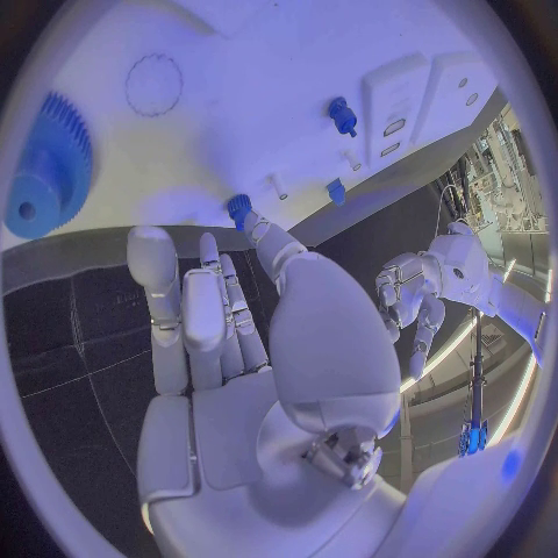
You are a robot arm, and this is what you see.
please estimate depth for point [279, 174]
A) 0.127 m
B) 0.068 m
A
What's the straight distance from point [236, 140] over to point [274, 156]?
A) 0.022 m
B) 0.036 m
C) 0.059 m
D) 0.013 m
B
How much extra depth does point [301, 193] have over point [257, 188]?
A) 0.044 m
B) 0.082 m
A
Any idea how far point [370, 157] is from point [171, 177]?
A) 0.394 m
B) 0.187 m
B
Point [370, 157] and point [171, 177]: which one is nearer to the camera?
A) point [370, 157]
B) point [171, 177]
B
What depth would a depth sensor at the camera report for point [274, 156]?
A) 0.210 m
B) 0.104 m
B
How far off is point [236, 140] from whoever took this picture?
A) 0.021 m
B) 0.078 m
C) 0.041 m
B
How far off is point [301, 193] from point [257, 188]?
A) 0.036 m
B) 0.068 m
B
